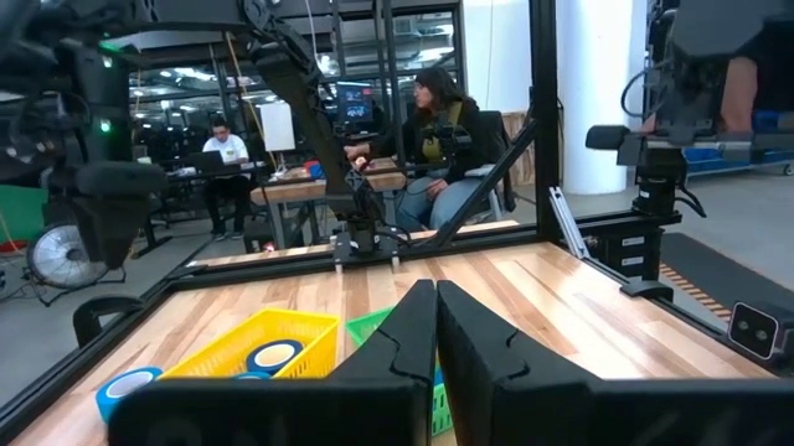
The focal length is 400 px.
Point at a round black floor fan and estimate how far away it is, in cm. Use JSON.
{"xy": [62, 266], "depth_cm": 314.8}
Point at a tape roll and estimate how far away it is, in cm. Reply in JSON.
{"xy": [106, 394], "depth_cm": 40.3}
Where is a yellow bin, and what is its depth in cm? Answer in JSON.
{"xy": [271, 326], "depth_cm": 48.0}
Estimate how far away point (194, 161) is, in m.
3.679
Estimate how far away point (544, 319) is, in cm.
50.8
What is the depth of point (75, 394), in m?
0.452
